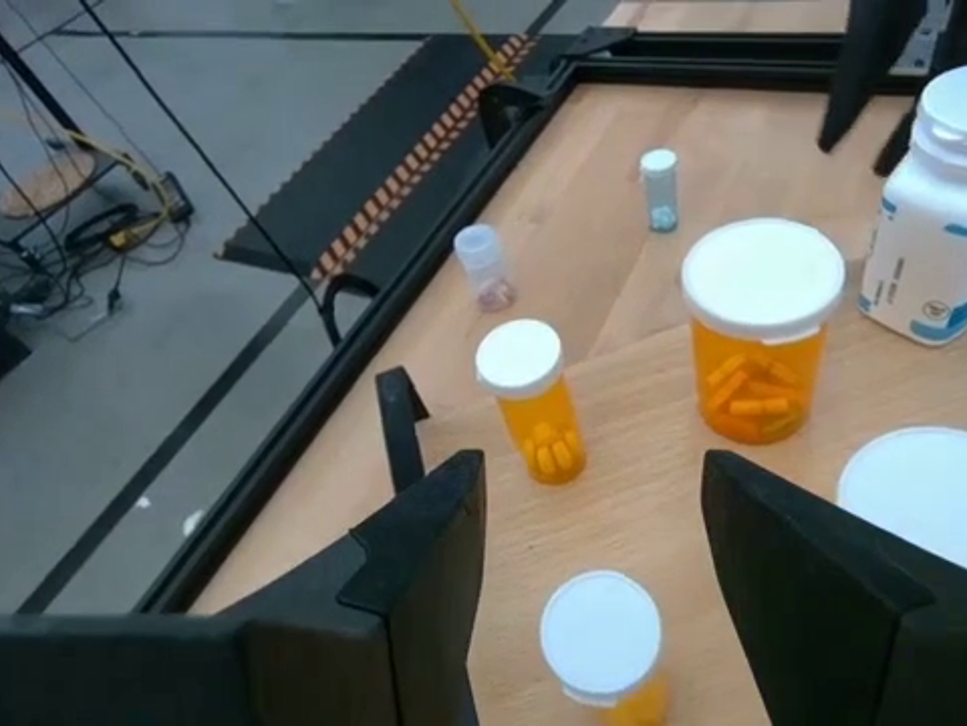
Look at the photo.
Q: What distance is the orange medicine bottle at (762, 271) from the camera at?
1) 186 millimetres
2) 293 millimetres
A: 1)
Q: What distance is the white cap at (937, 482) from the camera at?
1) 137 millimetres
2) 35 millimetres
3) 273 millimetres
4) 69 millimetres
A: 1)
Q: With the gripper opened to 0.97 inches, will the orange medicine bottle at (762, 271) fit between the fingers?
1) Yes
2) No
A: 2)
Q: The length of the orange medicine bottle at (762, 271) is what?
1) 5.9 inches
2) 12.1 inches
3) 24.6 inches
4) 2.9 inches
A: 4)
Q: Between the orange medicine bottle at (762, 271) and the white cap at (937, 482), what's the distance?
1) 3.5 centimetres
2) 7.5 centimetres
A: 2)
